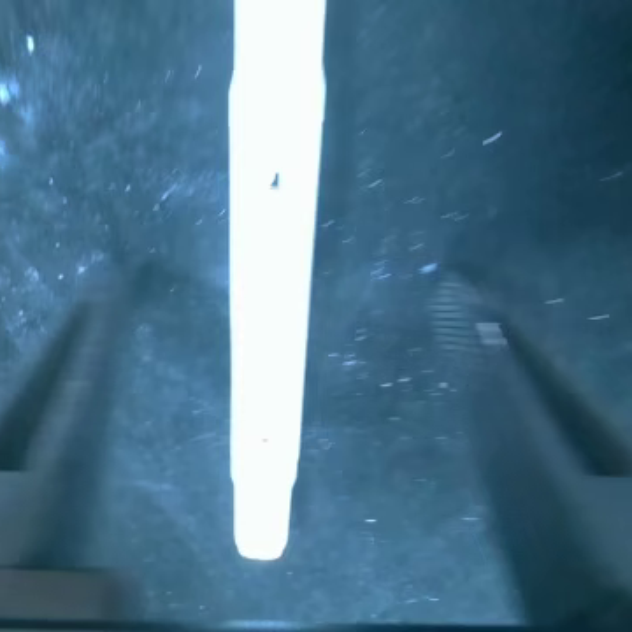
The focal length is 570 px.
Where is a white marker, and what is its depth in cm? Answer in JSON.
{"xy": [276, 90], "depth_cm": 10.3}
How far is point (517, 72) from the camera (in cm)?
10.0
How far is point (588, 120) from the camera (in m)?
0.104
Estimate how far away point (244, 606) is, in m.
0.181
